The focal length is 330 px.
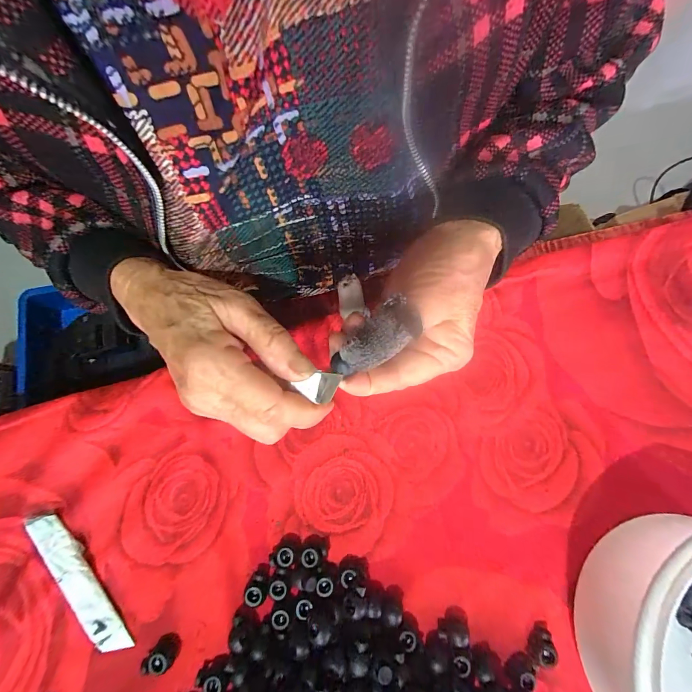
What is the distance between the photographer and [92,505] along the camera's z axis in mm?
232

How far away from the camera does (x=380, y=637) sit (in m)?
0.215

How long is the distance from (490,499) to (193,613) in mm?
218

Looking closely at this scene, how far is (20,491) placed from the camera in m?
0.233

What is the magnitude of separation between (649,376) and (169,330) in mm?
348

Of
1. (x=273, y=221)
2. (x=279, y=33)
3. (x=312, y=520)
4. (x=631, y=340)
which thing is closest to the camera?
(x=279, y=33)

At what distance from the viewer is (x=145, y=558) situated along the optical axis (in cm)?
22.6

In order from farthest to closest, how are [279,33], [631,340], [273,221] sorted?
1. [631,340]
2. [273,221]
3. [279,33]

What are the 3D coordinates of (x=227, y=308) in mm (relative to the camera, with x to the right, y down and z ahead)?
(-63, -20, 176)

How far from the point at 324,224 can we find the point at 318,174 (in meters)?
0.038

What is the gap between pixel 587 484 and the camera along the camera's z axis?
0.247 meters

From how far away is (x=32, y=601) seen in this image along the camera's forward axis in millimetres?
215

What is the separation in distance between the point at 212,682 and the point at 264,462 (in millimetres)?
128

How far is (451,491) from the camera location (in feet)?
0.809

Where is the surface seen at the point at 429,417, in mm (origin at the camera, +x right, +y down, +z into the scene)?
(65, 55, 257)

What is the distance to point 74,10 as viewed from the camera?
0.381 feet

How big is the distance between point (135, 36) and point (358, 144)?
101 mm

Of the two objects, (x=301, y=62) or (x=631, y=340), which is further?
(x=631, y=340)

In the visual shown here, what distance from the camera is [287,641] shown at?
21.2cm

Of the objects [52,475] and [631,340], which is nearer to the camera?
[52,475]

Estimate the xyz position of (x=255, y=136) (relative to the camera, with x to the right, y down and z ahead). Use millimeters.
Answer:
(-45, -104, 165)

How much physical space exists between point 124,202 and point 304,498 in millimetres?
226

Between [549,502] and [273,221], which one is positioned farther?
[549,502]
